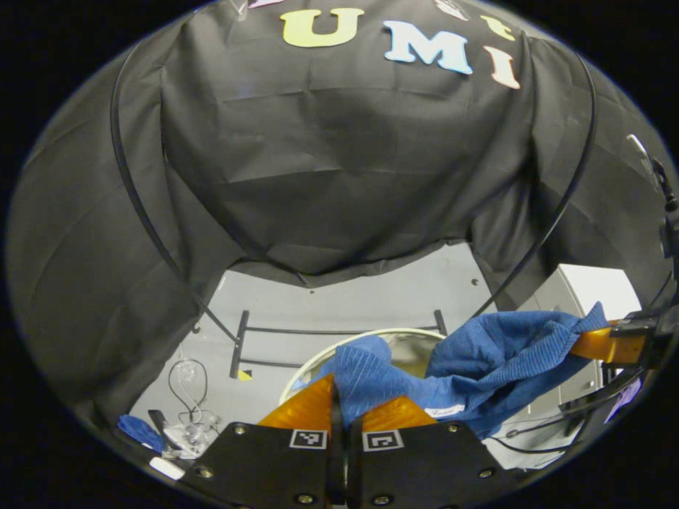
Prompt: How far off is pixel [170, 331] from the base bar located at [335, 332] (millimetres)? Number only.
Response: 420

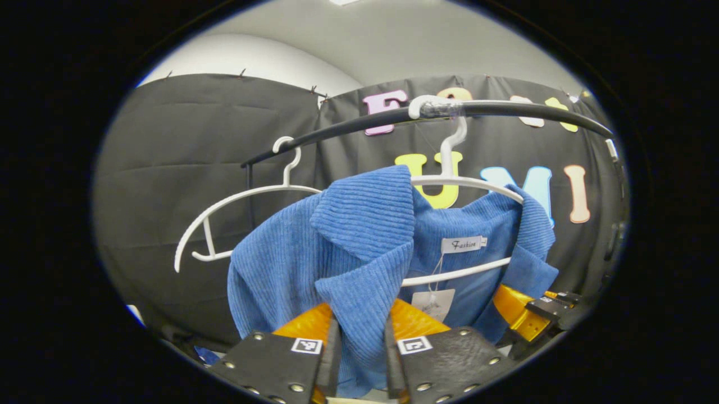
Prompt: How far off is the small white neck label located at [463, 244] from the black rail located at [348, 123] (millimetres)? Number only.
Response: 205

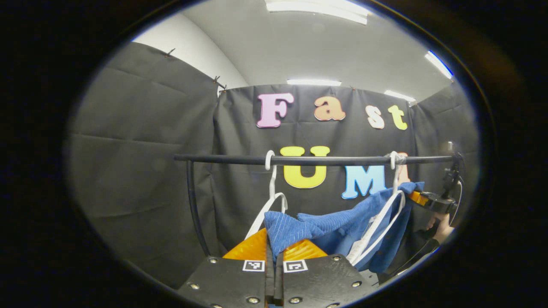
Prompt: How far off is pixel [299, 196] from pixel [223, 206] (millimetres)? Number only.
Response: 560

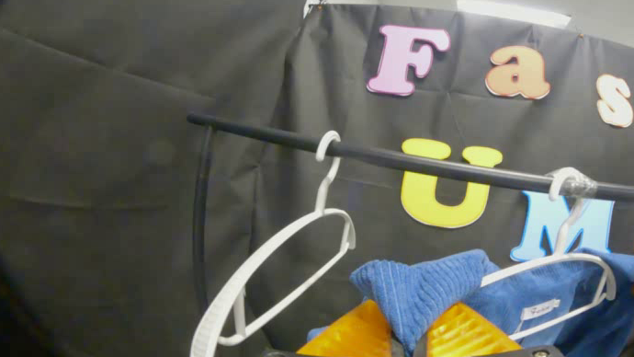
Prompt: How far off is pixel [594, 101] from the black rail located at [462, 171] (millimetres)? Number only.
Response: 1016

